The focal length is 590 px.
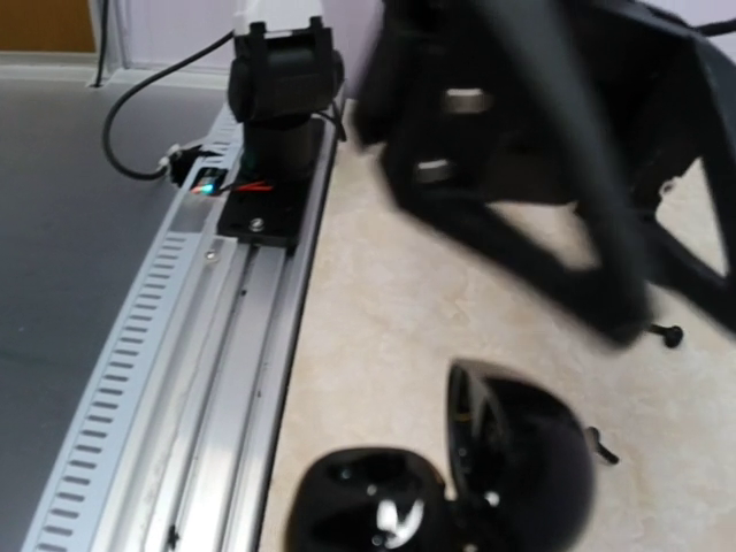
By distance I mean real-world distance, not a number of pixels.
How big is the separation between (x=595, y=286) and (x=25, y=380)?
0.382 meters

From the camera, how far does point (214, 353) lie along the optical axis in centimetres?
39.6

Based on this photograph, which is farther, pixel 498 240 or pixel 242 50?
pixel 242 50

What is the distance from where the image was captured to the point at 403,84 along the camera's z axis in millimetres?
144

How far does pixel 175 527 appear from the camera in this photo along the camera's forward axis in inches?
12.12

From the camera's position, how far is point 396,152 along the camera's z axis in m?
0.145

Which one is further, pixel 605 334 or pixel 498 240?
pixel 498 240

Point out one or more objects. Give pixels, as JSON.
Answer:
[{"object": "open black case", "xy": [506, 460]}]

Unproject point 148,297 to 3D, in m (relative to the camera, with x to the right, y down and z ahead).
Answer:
(-0.160, 0.016, 0.427)

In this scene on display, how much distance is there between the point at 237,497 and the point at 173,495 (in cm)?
3.8

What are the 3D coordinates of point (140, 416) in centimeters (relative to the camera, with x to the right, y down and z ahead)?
(-14.1, 8.9, 35.5)

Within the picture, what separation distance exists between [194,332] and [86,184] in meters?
0.220

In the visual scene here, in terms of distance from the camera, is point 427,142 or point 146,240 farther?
point 146,240

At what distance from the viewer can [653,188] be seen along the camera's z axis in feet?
0.535

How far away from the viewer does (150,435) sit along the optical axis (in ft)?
1.136

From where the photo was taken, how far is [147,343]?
39.7 cm

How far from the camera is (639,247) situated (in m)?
0.105

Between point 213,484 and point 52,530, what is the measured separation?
3.83 inches
